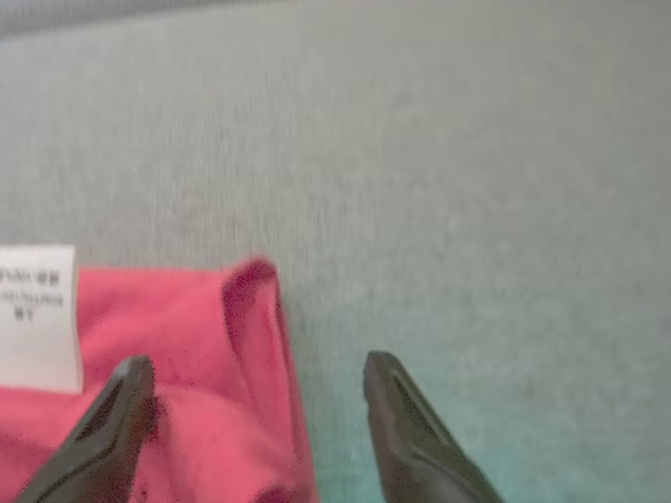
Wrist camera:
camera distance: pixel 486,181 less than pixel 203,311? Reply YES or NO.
NO
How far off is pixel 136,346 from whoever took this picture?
about 11.8 centimeters
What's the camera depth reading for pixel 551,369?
about 14.9 centimeters
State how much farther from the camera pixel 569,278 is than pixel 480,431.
about 3.6 centimeters
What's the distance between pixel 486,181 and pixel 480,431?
about 9.8 centimeters
